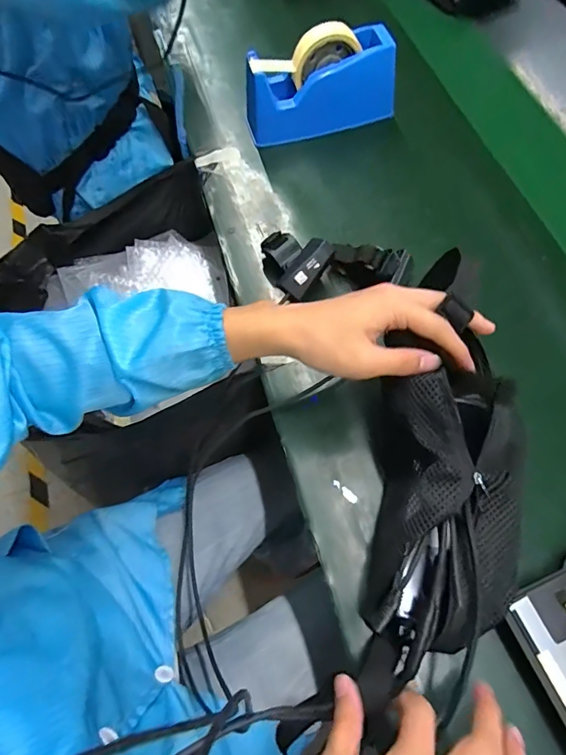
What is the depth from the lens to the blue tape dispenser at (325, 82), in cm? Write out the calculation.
Edges: (245, 84), (395, 84)
Real size across the view ≈ 19.8 cm
Apparent size = 395 − 245 = 150 px
Focal length ≈ 450 px
Distance from the camera = focal length × real size ÷ apparent size = 450 × 19.8 ÷ 150 = 59.4 cm
